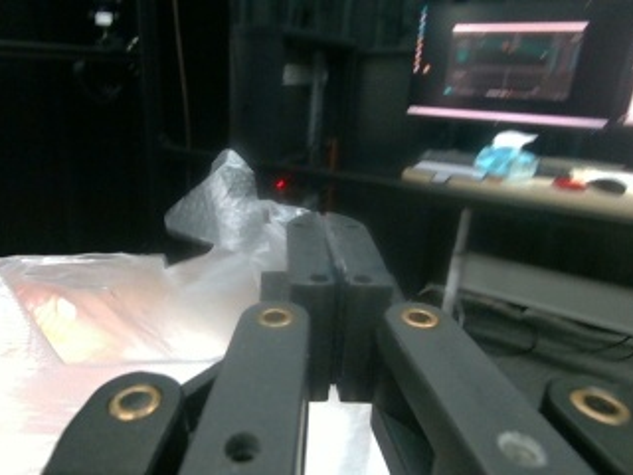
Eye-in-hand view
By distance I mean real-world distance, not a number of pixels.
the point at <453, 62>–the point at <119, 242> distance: 1.3 metres
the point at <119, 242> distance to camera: 1.6 metres
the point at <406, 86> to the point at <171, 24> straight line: 1.0 metres
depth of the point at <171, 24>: 1.4 metres
